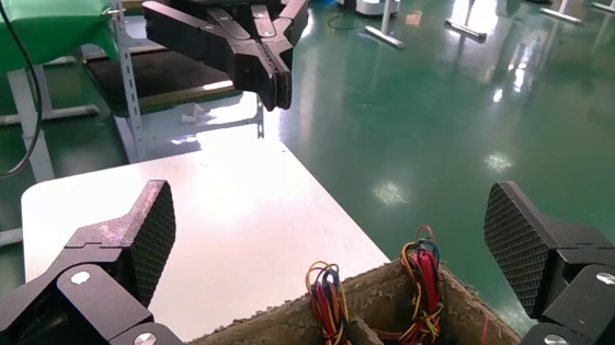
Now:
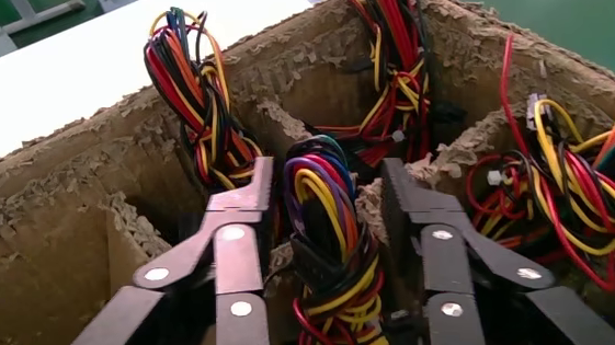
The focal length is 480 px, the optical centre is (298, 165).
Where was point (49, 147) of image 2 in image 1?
[249, 325]
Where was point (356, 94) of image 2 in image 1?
[393, 312]
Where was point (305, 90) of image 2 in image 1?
[370, 308]
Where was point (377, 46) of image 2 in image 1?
[418, 298]
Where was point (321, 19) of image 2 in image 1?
[388, 273]
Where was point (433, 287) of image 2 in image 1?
on the gripper
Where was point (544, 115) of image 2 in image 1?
out of view
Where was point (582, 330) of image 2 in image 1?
on the gripper
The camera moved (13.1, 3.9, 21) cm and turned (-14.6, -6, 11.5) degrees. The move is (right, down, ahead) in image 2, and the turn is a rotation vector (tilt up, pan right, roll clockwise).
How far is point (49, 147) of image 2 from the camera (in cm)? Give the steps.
Match in image 1: (249, 325)
Lens distortion: small
Without the rotation = (249, 325) rotated by (14.6, 6, -11.5) degrees = (320, 199)
Disparity in x = 320 - 49 = 271 px
Pixels from centre = 320 - 298 = 22 px
Depth = (focal length * move right - pixels from centre * move ahead) / disparity = (480 * 13.1 - 22 * 21) / 271 = (6288 - 462) / 271 = 5826 / 271 = 21.5 cm
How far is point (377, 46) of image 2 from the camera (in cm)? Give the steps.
Match in image 1: (418, 298)
Lens distortion: small
Without the rotation = (418, 298) rotated by (14.6, 6, -11.5) degrees = (481, 144)
Disparity in x = 481 - 377 = 104 px
Pixels from centre = 481 - 298 = 183 px
Depth = (focal length * move right - pixels from centre * move ahead) / disparity = (480 * 13.1 - 183 * 21) / 104 = (6288 - 3843) / 104 = 2445 / 104 = 23.5 cm
